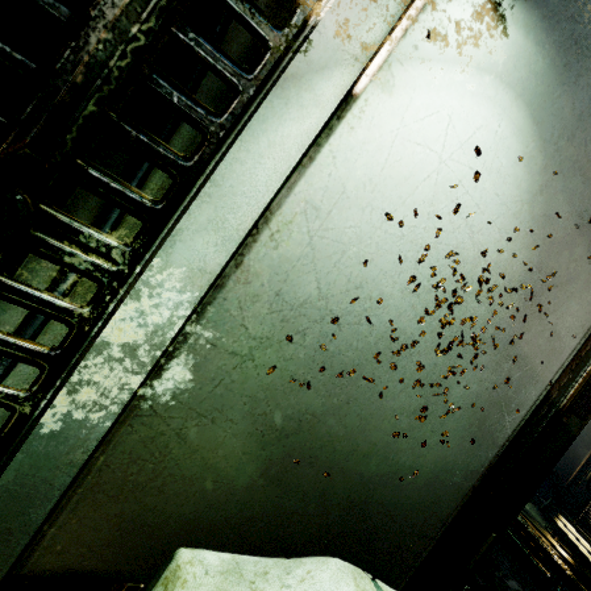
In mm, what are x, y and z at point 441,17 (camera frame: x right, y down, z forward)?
(393, -747, 1025)

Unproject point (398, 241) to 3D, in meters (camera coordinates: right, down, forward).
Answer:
(0.32, -0.17, 1.28)

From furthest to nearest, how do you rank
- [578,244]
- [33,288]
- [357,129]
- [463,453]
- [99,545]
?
1. [463,453]
2. [578,244]
3. [99,545]
4. [357,129]
5. [33,288]

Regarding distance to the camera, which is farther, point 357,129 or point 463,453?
point 463,453

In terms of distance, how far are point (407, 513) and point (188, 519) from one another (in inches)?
36.9

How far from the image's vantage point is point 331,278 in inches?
49.4

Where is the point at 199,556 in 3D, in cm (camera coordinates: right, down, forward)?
(-23, 64, 117)

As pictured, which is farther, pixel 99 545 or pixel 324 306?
pixel 99 545

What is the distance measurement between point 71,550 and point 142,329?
0.73 meters

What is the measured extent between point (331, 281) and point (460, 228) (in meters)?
0.48

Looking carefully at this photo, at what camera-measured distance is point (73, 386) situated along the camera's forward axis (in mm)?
1109

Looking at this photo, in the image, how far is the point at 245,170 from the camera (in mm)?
1012

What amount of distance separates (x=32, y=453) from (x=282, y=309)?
70cm

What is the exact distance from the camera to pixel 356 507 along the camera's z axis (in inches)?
68.1

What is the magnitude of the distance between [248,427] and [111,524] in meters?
0.46

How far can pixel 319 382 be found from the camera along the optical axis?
4.61 feet

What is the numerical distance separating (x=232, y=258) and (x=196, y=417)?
19.5 inches

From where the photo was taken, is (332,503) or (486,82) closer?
(486,82)

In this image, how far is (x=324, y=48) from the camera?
945mm

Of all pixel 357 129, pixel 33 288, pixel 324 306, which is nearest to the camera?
pixel 33 288

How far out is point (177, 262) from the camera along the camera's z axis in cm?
106

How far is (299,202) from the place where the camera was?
3.68 feet

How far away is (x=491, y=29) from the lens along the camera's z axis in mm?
1082
